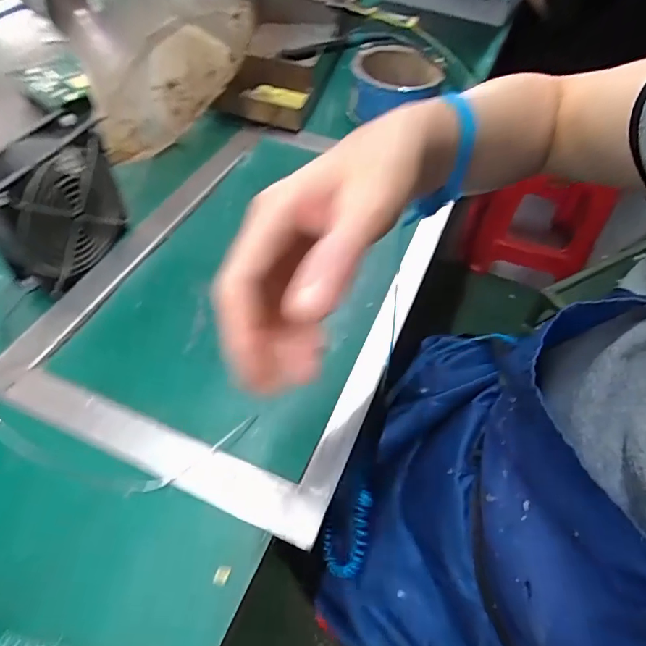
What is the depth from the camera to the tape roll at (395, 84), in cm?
61.0
